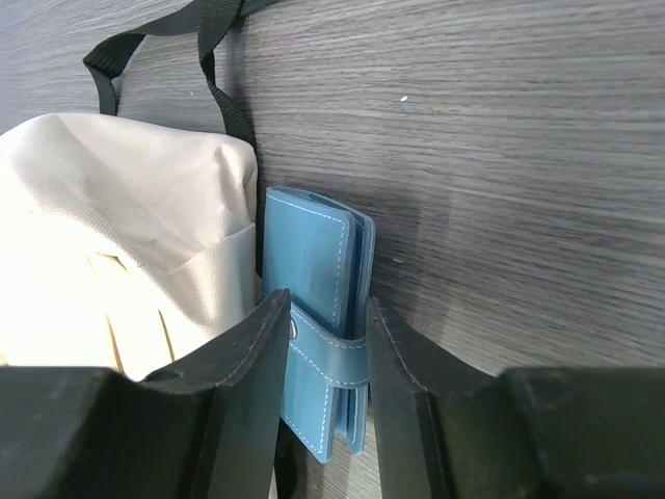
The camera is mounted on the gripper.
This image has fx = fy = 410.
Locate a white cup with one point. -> not visible
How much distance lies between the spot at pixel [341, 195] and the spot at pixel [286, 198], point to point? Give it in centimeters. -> 2.6
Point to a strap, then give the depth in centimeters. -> [338, 360], 14.7 centimeters
